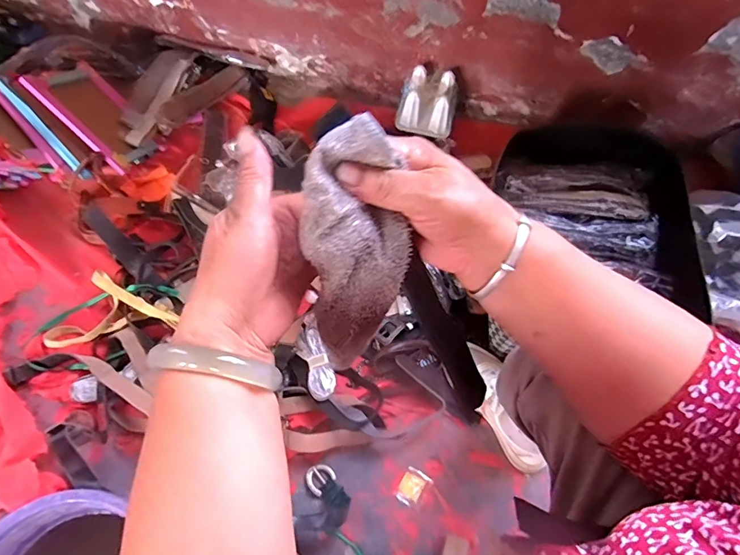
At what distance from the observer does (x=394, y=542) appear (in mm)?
716

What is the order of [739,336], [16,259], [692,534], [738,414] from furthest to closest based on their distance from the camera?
1. [16,259]
2. [739,336]
3. [738,414]
4. [692,534]

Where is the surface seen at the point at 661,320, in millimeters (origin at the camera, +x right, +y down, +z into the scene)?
(189, 28, 294)

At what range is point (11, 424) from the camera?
71.3 cm

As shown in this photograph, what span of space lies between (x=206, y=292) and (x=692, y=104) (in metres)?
1.094

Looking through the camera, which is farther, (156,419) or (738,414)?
(738,414)

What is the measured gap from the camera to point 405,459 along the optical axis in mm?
770

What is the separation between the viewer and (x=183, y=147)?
1.024 m

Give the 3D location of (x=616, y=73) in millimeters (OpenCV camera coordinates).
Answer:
(500, -413, 916)

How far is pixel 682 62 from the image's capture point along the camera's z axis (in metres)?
0.864

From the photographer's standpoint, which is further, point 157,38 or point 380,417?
point 157,38

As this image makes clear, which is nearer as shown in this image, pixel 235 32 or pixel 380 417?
pixel 380 417

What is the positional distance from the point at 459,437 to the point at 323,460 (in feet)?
0.785

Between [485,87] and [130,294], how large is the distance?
0.847m

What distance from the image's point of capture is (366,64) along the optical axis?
1036mm

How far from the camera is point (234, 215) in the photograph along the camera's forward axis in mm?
259

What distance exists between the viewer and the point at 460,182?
0.881ft

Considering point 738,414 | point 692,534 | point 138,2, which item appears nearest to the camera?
point 692,534

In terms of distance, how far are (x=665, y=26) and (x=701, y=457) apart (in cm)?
84.6

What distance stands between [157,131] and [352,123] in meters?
0.873

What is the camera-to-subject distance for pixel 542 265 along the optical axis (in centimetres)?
28.4

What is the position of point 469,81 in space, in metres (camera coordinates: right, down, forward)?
(0.223, -0.441, 1.014)

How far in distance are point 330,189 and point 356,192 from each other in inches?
0.66
